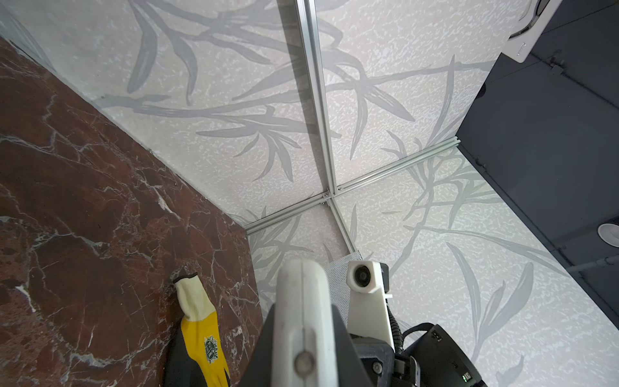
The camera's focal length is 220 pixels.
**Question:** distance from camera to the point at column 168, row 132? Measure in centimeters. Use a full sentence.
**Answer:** The depth of the point at column 168, row 132 is 47.7 cm.

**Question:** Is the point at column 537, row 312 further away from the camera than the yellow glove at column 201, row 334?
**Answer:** Yes.

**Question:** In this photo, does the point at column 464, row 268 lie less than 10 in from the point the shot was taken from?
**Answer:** No.

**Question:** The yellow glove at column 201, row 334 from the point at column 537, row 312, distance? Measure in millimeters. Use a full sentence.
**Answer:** In the real scene, the yellow glove at column 201, row 334 and the point at column 537, row 312 are separated by 901 mm, point to point.

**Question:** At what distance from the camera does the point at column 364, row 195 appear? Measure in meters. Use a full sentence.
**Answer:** The point at column 364, row 195 appears at a camera distance of 0.895 m.

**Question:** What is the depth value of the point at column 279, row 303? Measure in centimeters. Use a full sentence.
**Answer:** From where the picture was taken, the point at column 279, row 303 is about 6.3 cm away.

